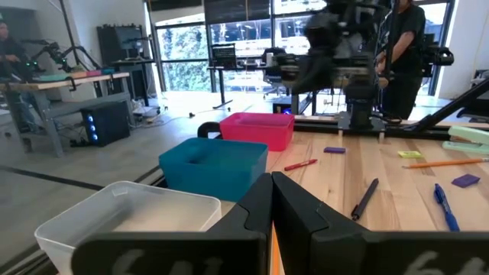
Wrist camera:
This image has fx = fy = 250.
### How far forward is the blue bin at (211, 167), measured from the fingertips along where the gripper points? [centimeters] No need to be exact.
27

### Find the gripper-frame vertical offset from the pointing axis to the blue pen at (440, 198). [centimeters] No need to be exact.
17 down

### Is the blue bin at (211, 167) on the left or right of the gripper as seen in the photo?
left

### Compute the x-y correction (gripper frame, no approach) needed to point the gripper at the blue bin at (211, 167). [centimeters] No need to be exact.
7 left, 13 down

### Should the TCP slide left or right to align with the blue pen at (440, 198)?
right

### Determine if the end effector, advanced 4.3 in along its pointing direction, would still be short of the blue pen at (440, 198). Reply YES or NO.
YES

